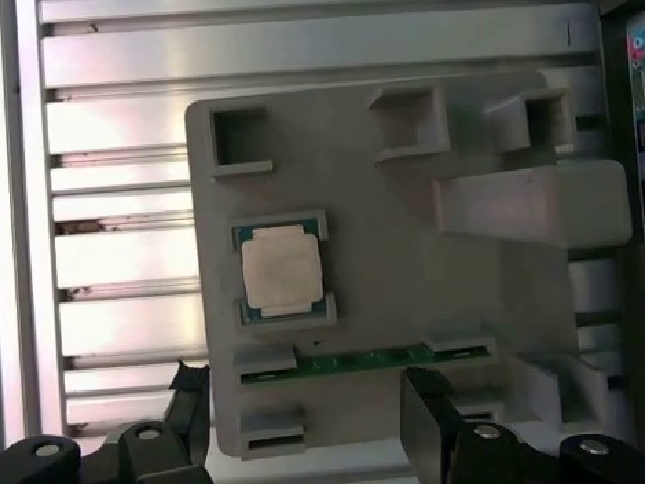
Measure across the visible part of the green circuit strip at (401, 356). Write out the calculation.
Actual size ≈ 13.0 cm
Edge pixels: (251, 373), (485, 347)
Size in the image = √((485 − 251)² + (373 − 347)²) = 235 px
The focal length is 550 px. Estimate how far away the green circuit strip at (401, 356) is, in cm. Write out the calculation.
Distance = focal length × actual size / size in the image = 550 × 13.0 / 235 = 30.4 cm
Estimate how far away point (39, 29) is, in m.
0.33
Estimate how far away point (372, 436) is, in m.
0.32
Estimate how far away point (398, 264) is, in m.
0.32
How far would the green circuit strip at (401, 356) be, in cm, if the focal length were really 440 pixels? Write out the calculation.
Distance = focal length × actual size / size in the image = 440 × 13.0 / 235 = 24.3 cm
